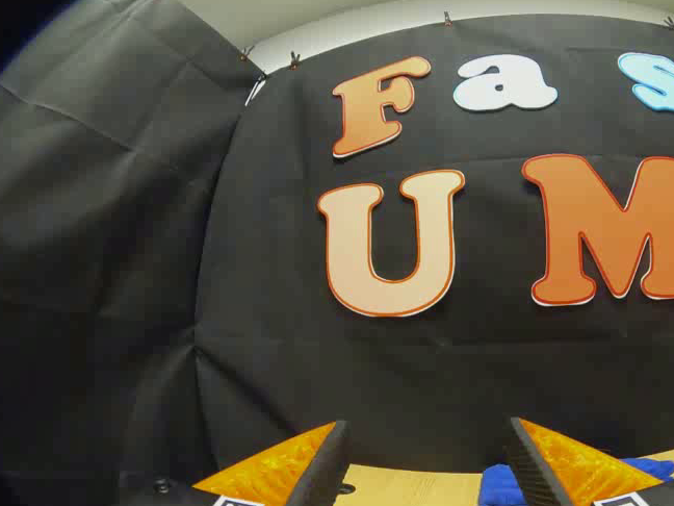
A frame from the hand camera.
- How far does the surface at (419, 344) lie from the point of view of this shot? Give it in m. Number only.
= 0.601
- What's the z-distance of the blue cloth seen at (504, 487) from the camera? Give it in m. Number only.
= 0.375
- What's the camera's distance to the surface at (579, 245)? Give it in m. Number only.
= 0.477
- What's the difference between how far the surface at (308, 182) is and how far the surface at (347, 236) is from the camera? Give it in m. Number only.
= 0.115
- Does the surface at (249, 367) lie farther from the camera than the surface at (494, 194)? Return a boolean.
= true
- Find the distance between the surface at (452, 492) and the camera. Give it in m. Number only.
= 0.437
